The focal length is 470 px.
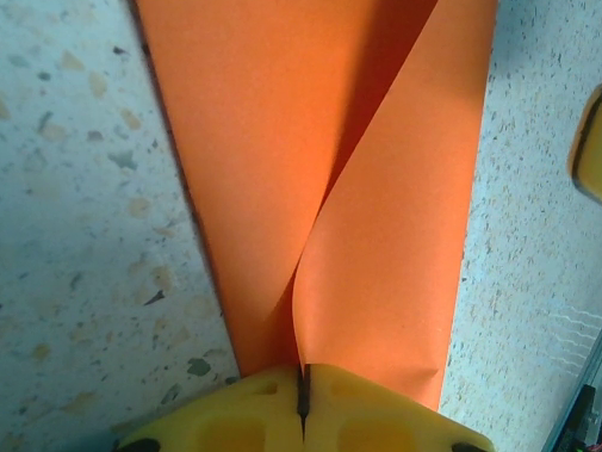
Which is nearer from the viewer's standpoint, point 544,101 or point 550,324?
point 544,101

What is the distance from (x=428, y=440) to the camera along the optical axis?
63 mm

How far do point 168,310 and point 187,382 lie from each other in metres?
0.01

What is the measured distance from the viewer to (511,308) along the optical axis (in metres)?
0.21

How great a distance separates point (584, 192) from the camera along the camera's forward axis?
0.07 m

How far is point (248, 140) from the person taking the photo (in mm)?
71

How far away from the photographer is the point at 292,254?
8.4 centimetres

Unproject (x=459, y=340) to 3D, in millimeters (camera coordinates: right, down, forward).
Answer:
(57, 41, 167)

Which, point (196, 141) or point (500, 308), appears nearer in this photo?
point (196, 141)

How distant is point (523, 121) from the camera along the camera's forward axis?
0.564ft

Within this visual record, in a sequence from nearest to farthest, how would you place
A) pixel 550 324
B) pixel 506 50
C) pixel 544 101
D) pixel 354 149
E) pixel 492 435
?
pixel 354 149 < pixel 506 50 < pixel 544 101 < pixel 492 435 < pixel 550 324

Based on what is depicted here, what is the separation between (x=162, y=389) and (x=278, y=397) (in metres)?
0.02

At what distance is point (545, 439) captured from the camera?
0.36m

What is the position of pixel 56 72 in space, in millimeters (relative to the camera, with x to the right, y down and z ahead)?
(-28, -17, 51)

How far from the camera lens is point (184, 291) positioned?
7.1 cm

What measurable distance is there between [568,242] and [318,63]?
0.25 meters

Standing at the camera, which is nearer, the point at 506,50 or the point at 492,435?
the point at 506,50

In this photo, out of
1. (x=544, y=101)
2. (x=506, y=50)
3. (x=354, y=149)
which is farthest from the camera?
(x=544, y=101)

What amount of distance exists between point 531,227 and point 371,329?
13.8 cm

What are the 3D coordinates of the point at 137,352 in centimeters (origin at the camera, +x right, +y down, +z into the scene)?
(-2.4, 1.8, 6.7)

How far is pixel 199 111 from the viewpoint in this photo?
6.4 centimetres

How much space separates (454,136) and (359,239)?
0.109 feet

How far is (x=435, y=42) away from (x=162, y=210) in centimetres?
6.5
